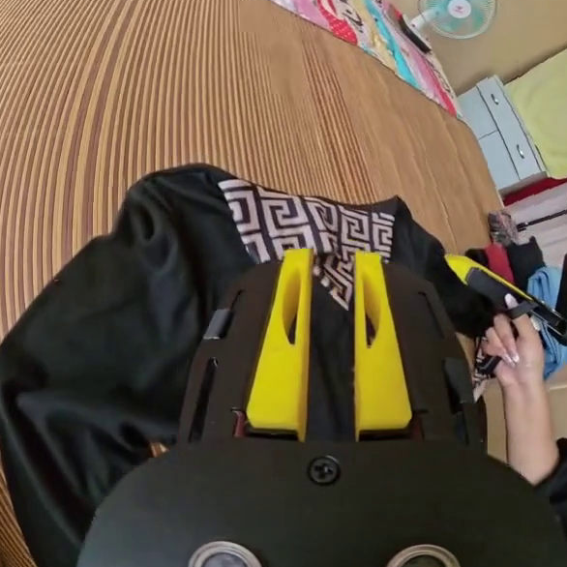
### Need depth of the point at [175, 94] from the camera. Round it.
30 cm

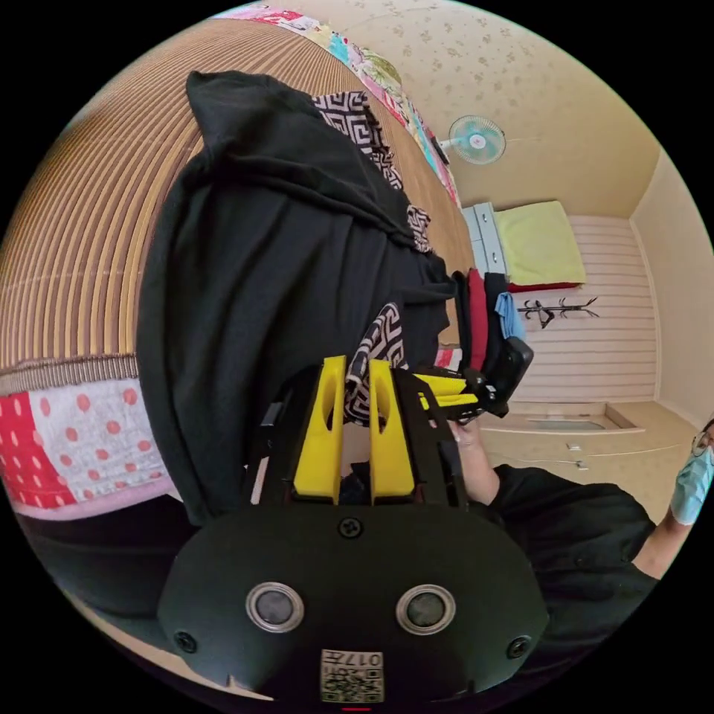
### Need depth of the point at [454, 196] from the camera. Round it.
114 cm

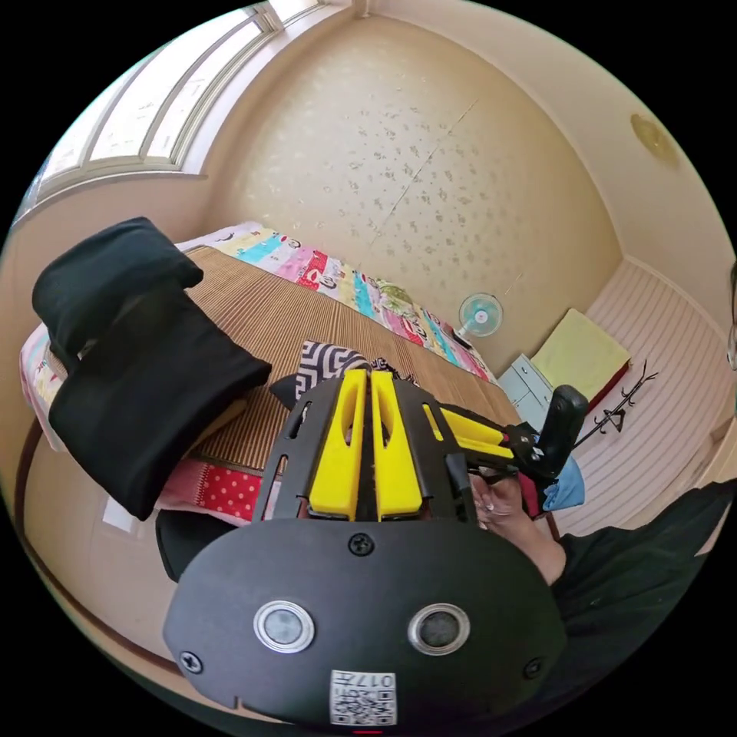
### Need depth of the point at [441, 268] from the camera. Round it.
200 cm

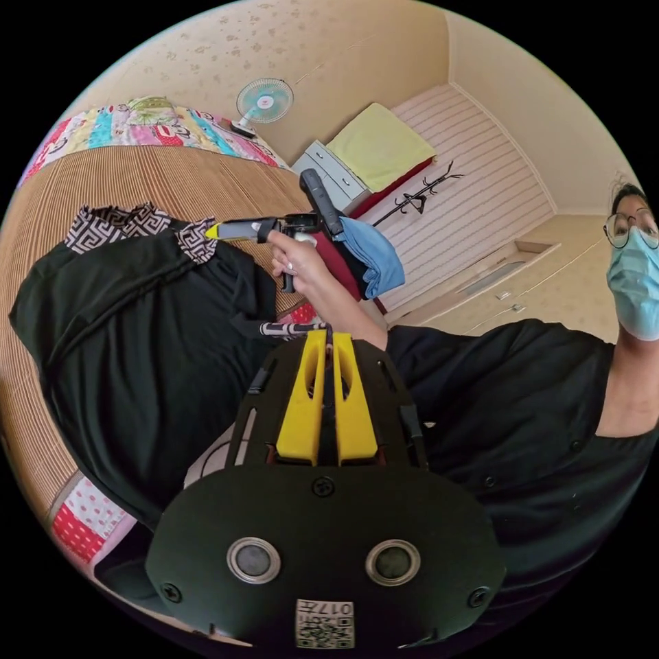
### Need depth of the point at [452, 257] from the camera. Round it.
244 cm

